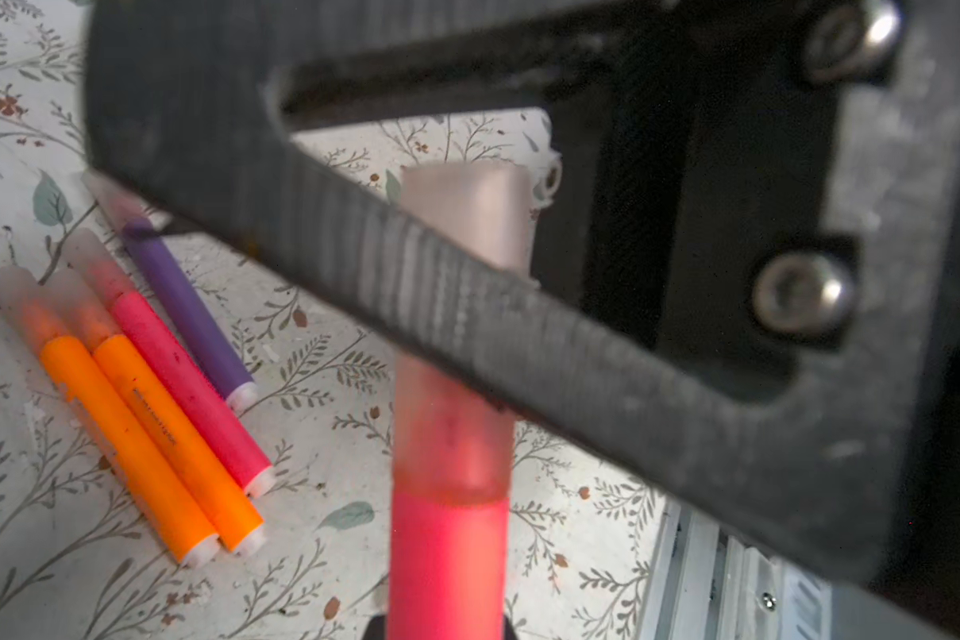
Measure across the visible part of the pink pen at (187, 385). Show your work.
Physical size: about 13.8 cm
Opposite edges: (72, 233), (267, 491)
Size in the image = sqrt((267 - 72)^2 + (491 - 233)^2) = 323 px
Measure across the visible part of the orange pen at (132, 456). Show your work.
Physical size: about 14.4 cm
Opposite edges: (0, 269), (207, 561)
Size in the image = sqrt((207 - 0)^2 + (561 - 269)^2) = 358 px
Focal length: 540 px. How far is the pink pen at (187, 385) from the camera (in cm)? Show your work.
Depth = focal length * physical size / size in the image = 540 * 13.8 / 323 = 23.1 cm
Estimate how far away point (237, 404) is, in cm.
23.1
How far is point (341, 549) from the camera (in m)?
0.23
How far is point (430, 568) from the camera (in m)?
0.07
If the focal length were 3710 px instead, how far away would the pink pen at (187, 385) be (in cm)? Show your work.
Depth = focal length * physical size / size in the image = 3710 * 13.8 / 323 = 158.5 cm
